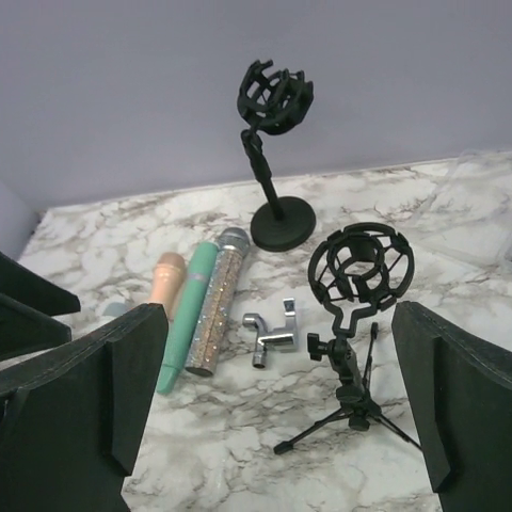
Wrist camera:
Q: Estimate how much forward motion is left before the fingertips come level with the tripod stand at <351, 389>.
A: approximately 6.5 centimetres
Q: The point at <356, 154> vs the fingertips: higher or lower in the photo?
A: higher
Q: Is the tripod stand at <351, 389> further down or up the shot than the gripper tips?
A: down
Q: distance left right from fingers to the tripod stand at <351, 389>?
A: right by 5.4 centimetres
